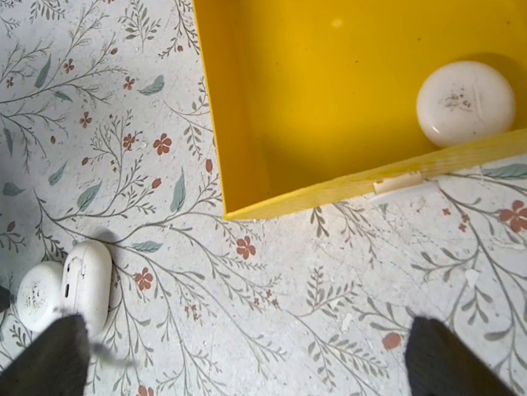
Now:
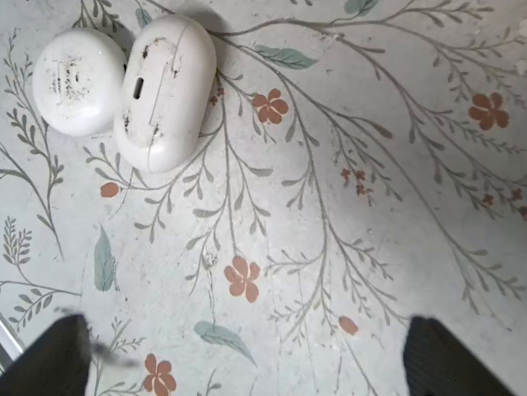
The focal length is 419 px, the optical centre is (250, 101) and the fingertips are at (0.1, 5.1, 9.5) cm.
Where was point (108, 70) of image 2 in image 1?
[54, 284]
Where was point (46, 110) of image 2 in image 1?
[24, 320]
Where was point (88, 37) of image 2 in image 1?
[44, 267]
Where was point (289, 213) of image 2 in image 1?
[163, 346]
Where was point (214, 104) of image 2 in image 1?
[116, 287]
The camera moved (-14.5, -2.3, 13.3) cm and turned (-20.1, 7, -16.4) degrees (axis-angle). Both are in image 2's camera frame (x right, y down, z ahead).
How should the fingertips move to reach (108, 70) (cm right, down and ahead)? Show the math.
Match in image 1: (54, 284)
Lens distortion: small
Without the rotation = (54, 284) rotated by (20.1, -7, 16.4) degrees = (-21, 67)
Shift in x = -21 - 108 = -129 px
Pixels from centre = -21 - 250 = -271 px
Depth = (focal length * move right - pixels from centre * move ahead) / shift = (419 * (-14.5) - (-271) * 13.3) / (-129) = (-6075.5 - (-3604.3)) / (-129) = -2471.2 / (-129) = 19.2 cm
Right of the camera = (x - centre x) * depth / focal length = (108 - 250) * 19.2 / 419 = -6.5 cm
Down from the camera = (y - centre y) * depth / focal length = (70 - 101) * 19.2 / 419 = -1.4 cm
From the fingertips = (right, down, depth) - fingertips = (-6.5, -1.4, 19.2) - (0.1, 5.1, 9.5) = (-6.6, -6.5, 9.7) cm
Between the fingers? no
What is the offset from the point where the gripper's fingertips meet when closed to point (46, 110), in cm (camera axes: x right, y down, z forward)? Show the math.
Match in image 1: (24, 320)
Lens distortion: small
Without the rotation = (24, 320) rotated by (20.1, -7, 16.4) degrees = (-56, 92)
Shift in x = -56 - 46 = -102 px
Pixels from centre = -56 - 250 = -306 px
Depth = (focal length * move right - pixels from centre * move ahead) / shift = (419 * (-14.5) - (-306) * 13.3) / (-102) = (-6075.5 - (-4069.8)) / (-102) = -2005.7 / (-102) = 19.7 cm
Right of the camera = (x - centre x) * depth / focal length = (46 - 250) * 19.7 / 419 = -9.6 cm
Down from the camera = (y - centre y) * depth / focal length = (110 - 101) * 19.7 / 419 = 0.4 cm
From the fingertips = (right, down, depth) - fingertips = (-9.6, 0.4, 19.7) - (0.1, 5.1, 9.5) = (-9.7, -4.7, 10.2) cm
Between the fingers? no
